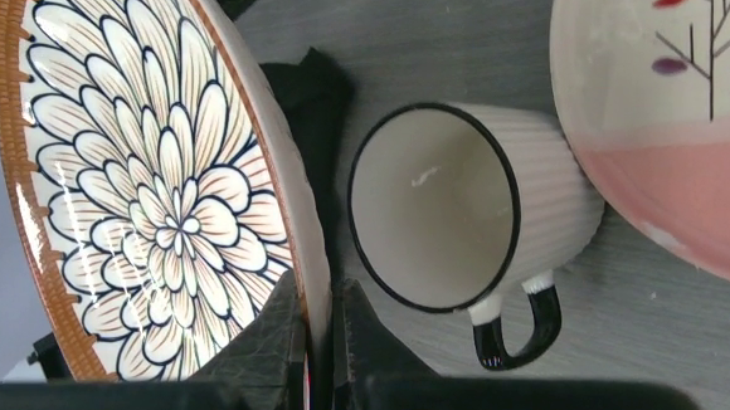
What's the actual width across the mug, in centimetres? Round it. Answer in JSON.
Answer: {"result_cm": 10}
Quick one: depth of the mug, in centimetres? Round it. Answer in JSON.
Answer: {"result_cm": 30}
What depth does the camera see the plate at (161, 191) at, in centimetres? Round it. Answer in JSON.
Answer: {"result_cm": 19}
